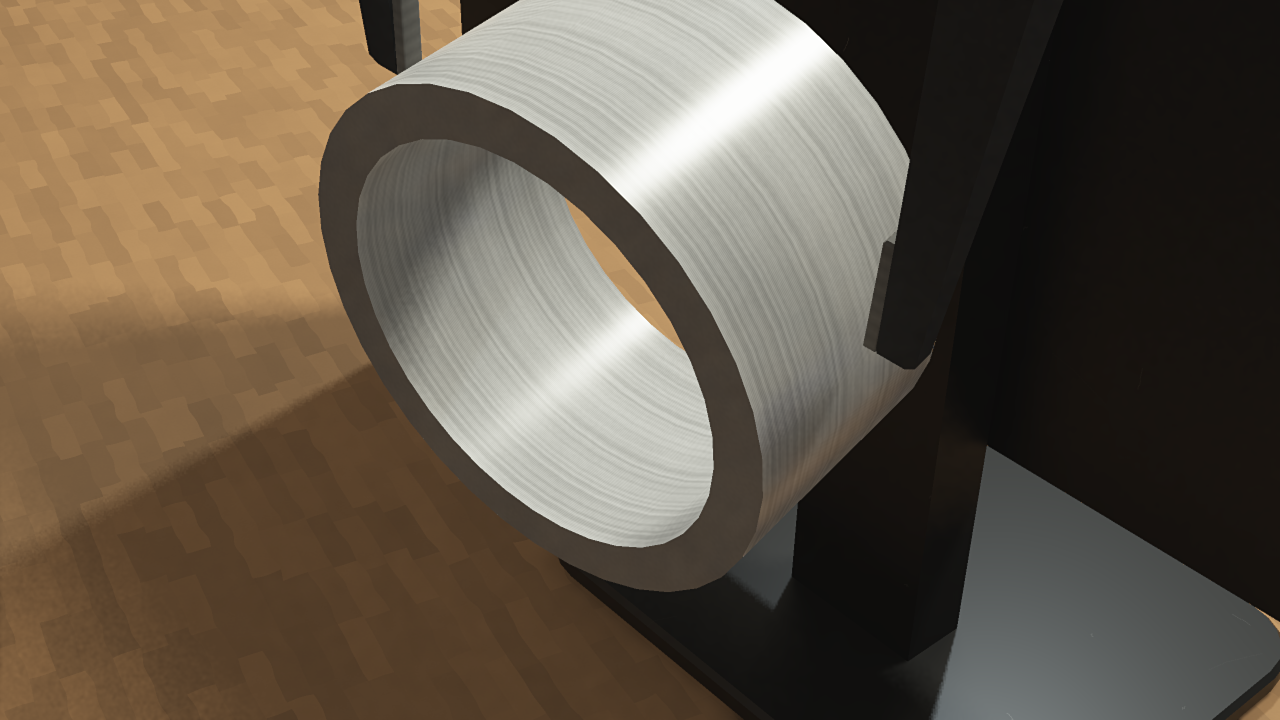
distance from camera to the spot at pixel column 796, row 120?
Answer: 24.6cm
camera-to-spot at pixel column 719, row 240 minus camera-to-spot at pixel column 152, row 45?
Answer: -75.2cm
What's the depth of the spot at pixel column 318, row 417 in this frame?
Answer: 68.6cm
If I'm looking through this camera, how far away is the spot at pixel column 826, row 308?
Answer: 24.4cm
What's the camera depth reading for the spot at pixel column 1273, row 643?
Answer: 57.0cm
